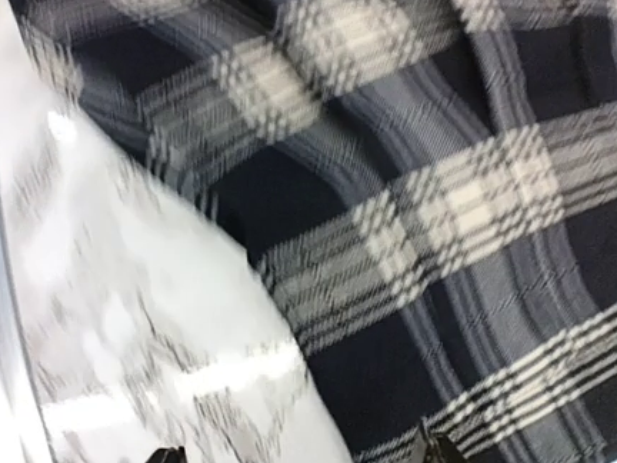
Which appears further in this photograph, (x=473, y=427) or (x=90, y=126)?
(x=90, y=126)

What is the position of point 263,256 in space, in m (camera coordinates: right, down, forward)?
(-0.017, 0.009, 0.181)

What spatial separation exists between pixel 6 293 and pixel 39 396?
0.053 m

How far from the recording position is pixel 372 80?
0.184 metres

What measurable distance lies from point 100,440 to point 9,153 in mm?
153

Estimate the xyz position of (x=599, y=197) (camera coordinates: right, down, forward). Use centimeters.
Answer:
(12.2, -1.3, 18.2)

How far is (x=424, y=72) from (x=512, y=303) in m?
0.097

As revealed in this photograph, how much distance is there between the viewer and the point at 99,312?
203mm

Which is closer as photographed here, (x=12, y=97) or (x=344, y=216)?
(x=344, y=216)

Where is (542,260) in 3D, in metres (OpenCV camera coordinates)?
(0.093, 0.012, 0.181)

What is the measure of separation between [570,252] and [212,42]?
6.67 inches

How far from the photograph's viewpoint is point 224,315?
19.9 cm

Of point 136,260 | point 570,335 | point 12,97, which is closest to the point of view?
point 570,335

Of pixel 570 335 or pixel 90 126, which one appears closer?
pixel 570 335

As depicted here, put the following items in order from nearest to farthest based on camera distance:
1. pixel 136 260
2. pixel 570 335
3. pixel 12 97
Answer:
1. pixel 570 335
2. pixel 136 260
3. pixel 12 97

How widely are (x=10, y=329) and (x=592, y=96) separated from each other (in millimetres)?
290

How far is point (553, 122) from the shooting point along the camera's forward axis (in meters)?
0.186

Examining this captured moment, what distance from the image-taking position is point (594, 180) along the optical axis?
0.183 m

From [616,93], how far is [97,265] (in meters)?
0.247

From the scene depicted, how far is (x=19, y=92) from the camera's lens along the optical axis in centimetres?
23.1

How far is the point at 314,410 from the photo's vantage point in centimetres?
18.9

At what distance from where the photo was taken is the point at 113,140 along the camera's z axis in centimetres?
21.4

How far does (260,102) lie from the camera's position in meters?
0.184
